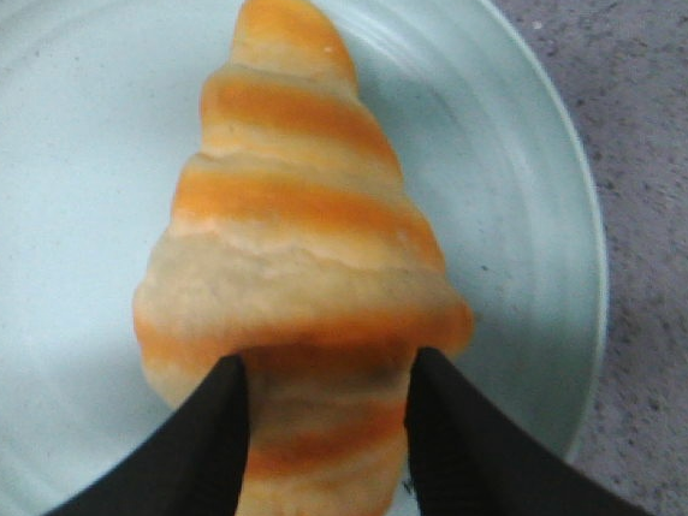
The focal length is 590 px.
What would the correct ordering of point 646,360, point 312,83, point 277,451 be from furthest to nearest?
point 646,360 > point 312,83 > point 277,451

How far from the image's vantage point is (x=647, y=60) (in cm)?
21.1

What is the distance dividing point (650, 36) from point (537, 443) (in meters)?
0.186

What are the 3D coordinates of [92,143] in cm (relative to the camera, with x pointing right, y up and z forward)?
(-7.0, 3.2, 16.2)

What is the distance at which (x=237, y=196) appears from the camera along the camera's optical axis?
0.411 ft

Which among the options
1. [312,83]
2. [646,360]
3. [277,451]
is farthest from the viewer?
[646,360]

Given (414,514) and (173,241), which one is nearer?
(173,241)

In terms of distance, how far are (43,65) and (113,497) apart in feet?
0.437

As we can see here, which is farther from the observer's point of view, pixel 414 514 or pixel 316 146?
pixel 414 514

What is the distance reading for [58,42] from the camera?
161 mm

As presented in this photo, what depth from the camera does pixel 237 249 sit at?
124mm

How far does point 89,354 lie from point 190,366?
0.177 ft

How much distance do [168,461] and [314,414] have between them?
4.8 centimetres

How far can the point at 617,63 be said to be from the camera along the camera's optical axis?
0.682 ft

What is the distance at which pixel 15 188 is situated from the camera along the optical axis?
15.7 cm

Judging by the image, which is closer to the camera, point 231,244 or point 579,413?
point 231,244

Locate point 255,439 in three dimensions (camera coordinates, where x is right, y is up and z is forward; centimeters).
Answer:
(-1.8, -3.6, 12.0)

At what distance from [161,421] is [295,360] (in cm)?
6.2

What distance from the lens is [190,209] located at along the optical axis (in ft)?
0.416

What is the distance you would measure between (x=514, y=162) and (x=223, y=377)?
0.117m

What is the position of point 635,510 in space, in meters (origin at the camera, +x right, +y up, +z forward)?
(0.032, -0.027, 0.066)

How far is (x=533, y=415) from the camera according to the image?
0.167 metres

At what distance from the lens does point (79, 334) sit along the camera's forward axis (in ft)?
0.521
